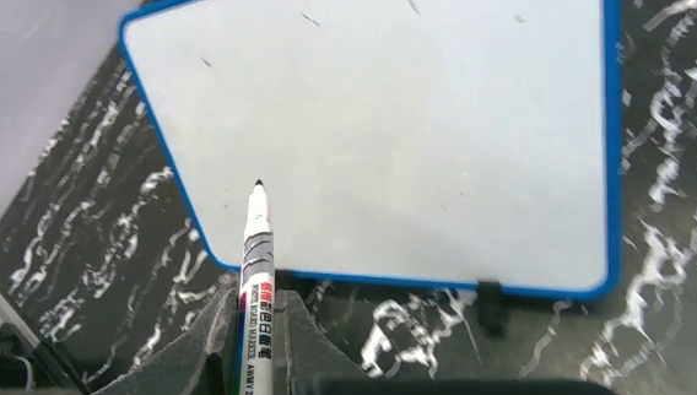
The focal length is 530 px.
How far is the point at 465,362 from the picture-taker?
0.35m

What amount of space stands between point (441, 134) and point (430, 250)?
0.08 metres

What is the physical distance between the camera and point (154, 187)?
0.56 m

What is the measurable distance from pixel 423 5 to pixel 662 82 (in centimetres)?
20.0

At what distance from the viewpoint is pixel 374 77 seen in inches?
11.98

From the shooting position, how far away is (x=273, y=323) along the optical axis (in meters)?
0.11

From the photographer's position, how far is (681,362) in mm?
303

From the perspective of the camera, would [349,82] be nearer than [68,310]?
Yes

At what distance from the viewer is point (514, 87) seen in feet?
0.90

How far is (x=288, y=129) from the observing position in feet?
1.13

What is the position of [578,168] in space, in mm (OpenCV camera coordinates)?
(113, -14, 281)

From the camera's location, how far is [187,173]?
0.39 metres

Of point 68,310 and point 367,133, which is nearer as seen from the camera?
point 367,133

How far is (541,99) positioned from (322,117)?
12.3 cm

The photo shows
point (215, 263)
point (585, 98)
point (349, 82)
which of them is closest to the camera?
point (585, 98)

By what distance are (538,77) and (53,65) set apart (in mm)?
692

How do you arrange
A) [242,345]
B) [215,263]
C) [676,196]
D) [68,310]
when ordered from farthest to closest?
1. [68,310]
2. [215,263]
3. [676,196]
4. [242,345]

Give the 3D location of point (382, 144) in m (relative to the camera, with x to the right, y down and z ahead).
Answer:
(0.019, -0.031, 0.322)

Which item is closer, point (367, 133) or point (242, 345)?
point (242, 345)

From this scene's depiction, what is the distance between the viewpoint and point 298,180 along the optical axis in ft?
1.18

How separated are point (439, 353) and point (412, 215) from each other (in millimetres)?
98

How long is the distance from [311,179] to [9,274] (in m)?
0.49

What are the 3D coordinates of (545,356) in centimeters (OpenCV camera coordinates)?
(11.9, 9.7, 33.1)
